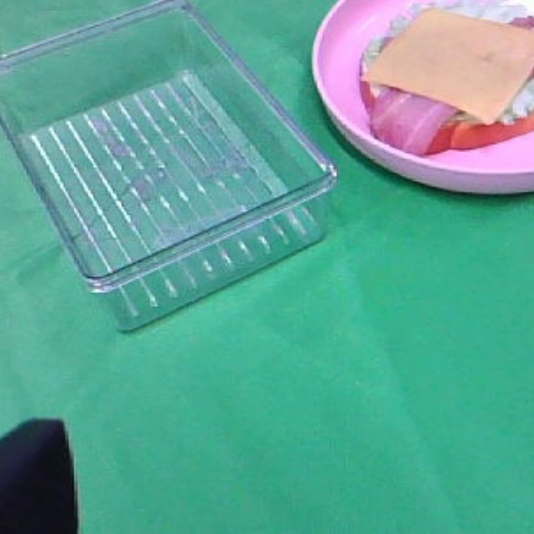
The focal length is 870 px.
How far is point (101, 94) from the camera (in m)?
0.546
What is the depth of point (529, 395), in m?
0.405
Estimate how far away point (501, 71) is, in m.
0.506
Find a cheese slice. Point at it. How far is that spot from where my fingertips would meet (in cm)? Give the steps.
Where the fingertips would meet: at (337, 475), depth: about 12.1 cm
Cheese slice: at (469, 64), depth: about 51.1 cm
Forward = object depth - fingertip depth = 51.1 - 12.1 = 39.0 cm
Right of the fingertips: about 7.7 cm
Down from the fingertips: about -13.9 cm
Distance = sqrt(forward^2 + right^2 + down^2) = sqrt(39.0^2 + 7.7^2 + (-13.9)^2) = 42.1 cm
